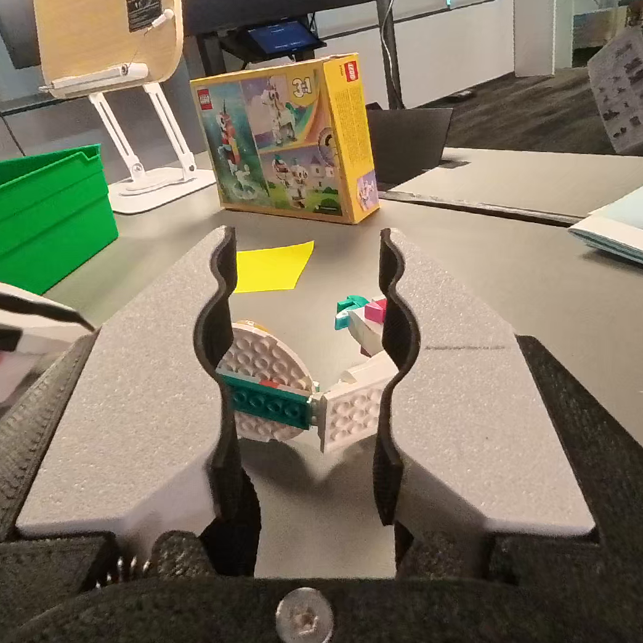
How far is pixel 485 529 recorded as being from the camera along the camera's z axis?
6.6 cm

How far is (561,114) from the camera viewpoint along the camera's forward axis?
3326 mm

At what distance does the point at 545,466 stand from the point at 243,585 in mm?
44

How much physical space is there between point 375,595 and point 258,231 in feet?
1.48

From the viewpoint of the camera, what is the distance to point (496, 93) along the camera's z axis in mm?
4388

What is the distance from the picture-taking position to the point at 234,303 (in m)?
0.36

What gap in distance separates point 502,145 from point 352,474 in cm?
319.0

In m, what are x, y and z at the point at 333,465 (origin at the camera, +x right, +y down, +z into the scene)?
(0.005, 0.059, 0.218)

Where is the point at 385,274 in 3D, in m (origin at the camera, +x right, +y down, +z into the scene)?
(0.016, -0.013, 0.126)

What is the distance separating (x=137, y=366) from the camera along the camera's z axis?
3.43 inches

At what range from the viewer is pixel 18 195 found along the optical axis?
403 mm

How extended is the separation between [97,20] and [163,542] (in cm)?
74.4

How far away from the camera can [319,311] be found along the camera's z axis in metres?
0.33

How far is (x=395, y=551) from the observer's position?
181 mm

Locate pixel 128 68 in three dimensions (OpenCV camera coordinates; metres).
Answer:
(-0.231, -0.304, 0.559)

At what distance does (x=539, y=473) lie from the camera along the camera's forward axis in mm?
72
